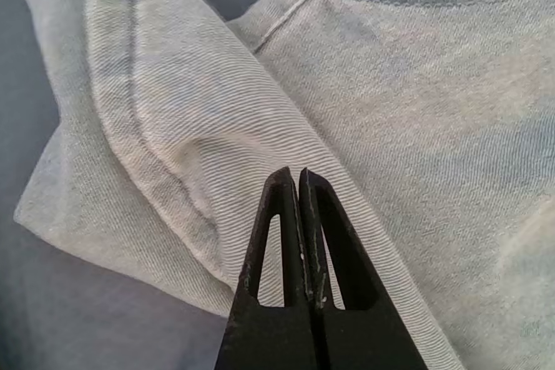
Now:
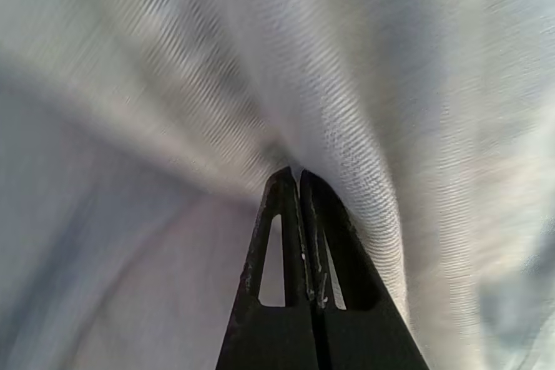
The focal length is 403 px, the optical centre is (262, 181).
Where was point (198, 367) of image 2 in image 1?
out of view
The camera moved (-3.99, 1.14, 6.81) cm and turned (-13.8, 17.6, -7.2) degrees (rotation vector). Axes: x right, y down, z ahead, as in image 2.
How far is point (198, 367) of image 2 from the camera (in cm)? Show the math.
In image 1: out of view, so can't triangulate
Estimated depth ≈ 17.0 cm
